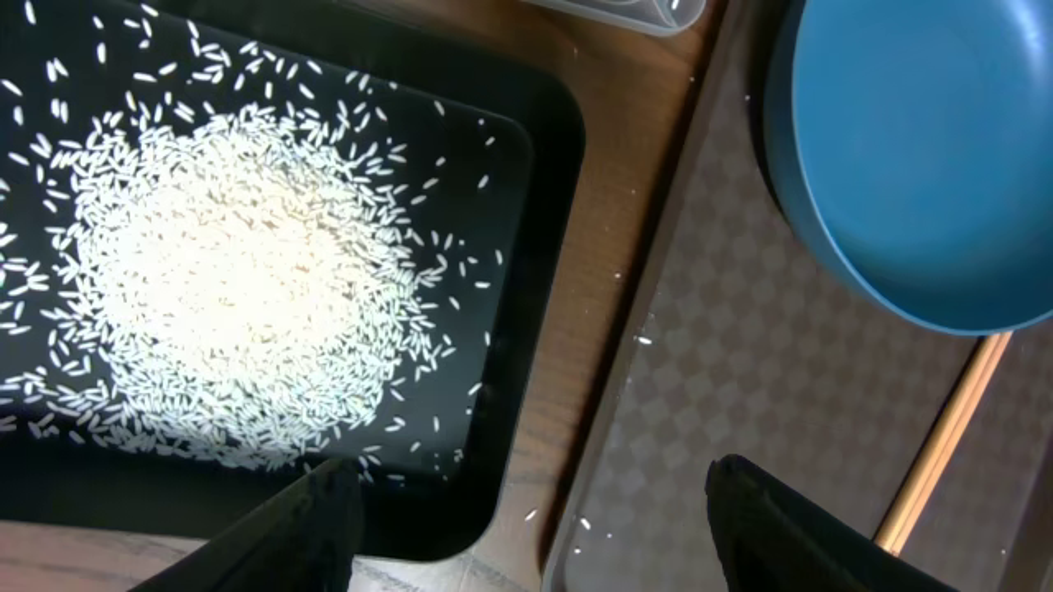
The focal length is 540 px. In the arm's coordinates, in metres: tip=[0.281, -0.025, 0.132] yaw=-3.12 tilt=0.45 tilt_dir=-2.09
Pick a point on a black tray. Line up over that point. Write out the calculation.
Black tray: pixel (78, 485)
Going straight down, the gripper lands at: (450, 350)
Offset right in the image ≈ -0.138 m
Offset up in the image ≈ -0.045 m
Image right, in the arm's axes = (cos(yaw), sin(yaw)) = (cos(-3.12), sin(-3.12)) = (-1.000, -0.022)
Image up, in the arm's axes = (-sin(yaw), cos(yaw)) = (0.022, -1.000)
Move = offset right × image right + offset up × image up = -0.138 × (-1.000, -0.022) + (-0.045) × (0.022, -1.000) = (0.137, 0.048) m
New position = tip + move = (0.281, -0.025) + (0.137, 0.048) = (0.418, 0.023) m
Length of the move = √(0.137² + 0.048²) = 0.145 m
Lined up before the move (within 0.02 m)? 0.145 ≥ 0.02, so no
